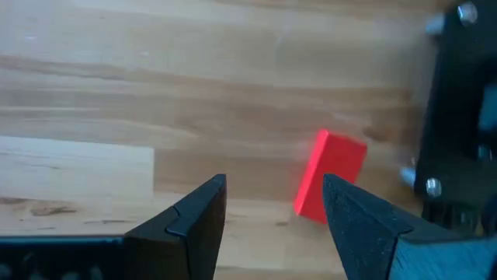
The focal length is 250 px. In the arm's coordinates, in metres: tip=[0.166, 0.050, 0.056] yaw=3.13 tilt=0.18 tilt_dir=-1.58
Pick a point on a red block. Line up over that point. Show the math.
Red block: pixel (338, 152)
Going straight down, the gripper lands at: (268, 147)
Offset right in the picture ~ 0.047 m
Offset up in the picture ~ -0.001 m
Picture right, in the arm's axes = (cos(yaw), sin(yaw)) = (cos(3.13), sin(3.13)) = (-1.000, 0.012)
Picture up, in the arm's axes = (-sin(yaw), cos(yaw)) = (-0.012, -1.000)
Move = offset right * picture right + offset up * picture up = 0.047 * (-1.000, 0.012) + (-0.001) * (-0.012, -1.000) = (-0.047, 0.002) m
New position = tip + move = (0.166, 0.050) + (-0.047, 0.002) = (0.119, 0.052) m
Length of the move = sqrt((-0.047)**2 + 0.002**2) = 0.047 m
Lined up already (within 0.02 m)? 0.047 >= 0.02, so no
